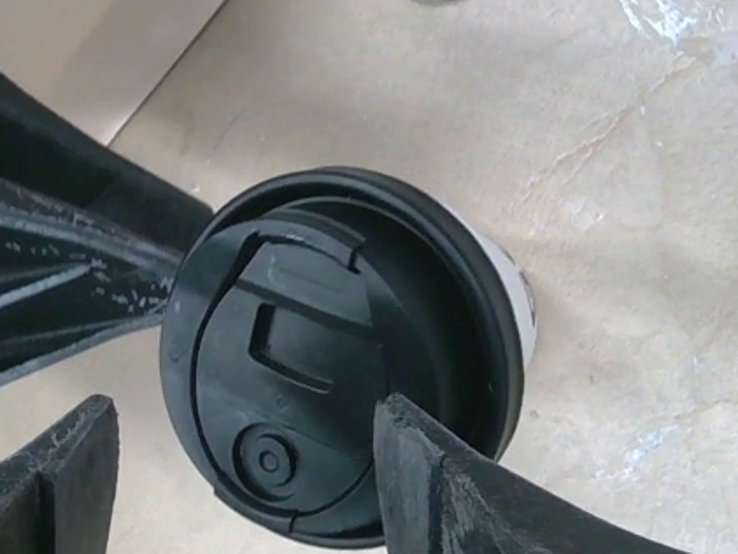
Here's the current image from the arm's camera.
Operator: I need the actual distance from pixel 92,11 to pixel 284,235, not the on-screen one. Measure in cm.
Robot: Approximately 18.7 cm.
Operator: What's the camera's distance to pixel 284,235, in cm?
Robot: Approximately 16.3 cm.
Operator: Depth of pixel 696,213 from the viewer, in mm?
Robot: Approximately 247 mm.
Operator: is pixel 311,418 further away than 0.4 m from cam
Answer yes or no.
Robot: No.
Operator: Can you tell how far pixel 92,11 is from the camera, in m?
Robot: Approximately 0.295 m.
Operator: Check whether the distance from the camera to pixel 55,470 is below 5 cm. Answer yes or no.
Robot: No.
